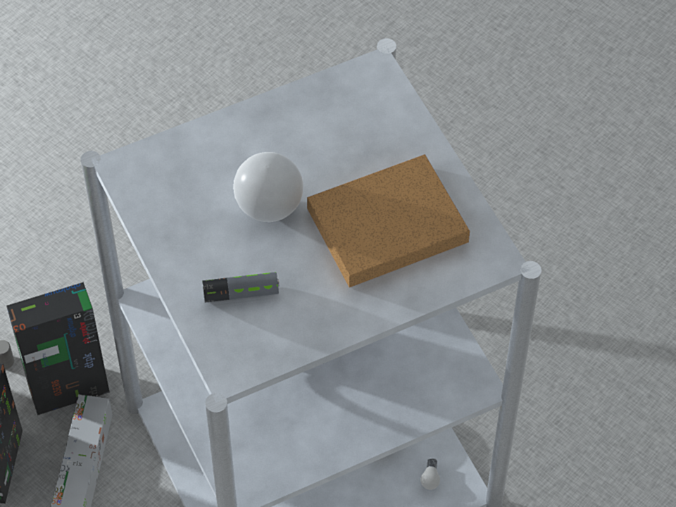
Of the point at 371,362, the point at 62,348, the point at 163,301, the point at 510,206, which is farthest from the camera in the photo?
the point at 510,206

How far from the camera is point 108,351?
2362 millimetres

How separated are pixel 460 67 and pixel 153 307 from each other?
0.70 m

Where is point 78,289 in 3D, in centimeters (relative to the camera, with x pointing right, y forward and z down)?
(-29.4, 218.0, 4.0)

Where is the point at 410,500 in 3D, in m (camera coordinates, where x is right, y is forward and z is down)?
(0.085, 2.241, 0.288)

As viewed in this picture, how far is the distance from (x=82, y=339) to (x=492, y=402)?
0.50 meters

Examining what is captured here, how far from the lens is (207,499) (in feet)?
7.35

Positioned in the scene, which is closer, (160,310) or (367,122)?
(367,122)

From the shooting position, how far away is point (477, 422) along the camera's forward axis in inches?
90.93

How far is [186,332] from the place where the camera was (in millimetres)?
1785

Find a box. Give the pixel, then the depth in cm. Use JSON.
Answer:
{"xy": [387, 220], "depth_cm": 182.8}

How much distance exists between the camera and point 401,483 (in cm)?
225.3

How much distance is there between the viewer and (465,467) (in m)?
2.26

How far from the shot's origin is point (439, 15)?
265.6 cm

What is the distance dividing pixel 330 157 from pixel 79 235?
65.1 centimetres

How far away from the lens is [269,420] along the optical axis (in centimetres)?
201.7

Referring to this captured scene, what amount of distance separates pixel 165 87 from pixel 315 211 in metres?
0.80

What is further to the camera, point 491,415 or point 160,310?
point 491,415
